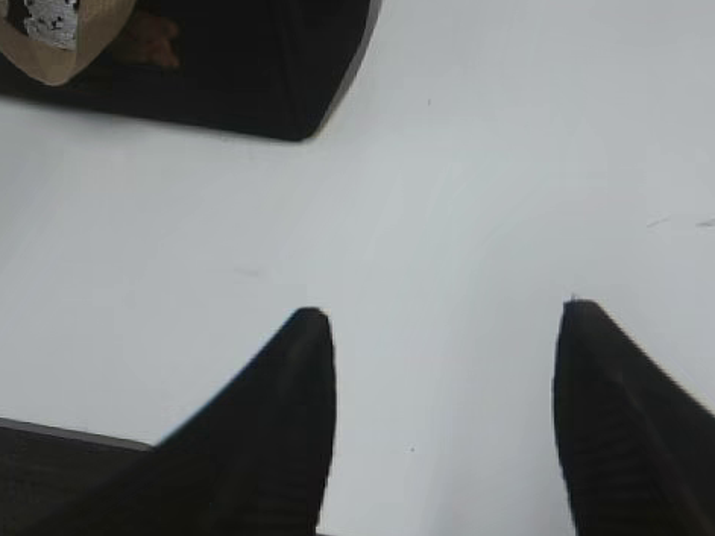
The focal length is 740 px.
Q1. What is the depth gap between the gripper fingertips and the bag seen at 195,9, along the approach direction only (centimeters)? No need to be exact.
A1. Approx. 27 centimeters.

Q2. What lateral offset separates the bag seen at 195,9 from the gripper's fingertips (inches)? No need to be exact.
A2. 5 inches left.

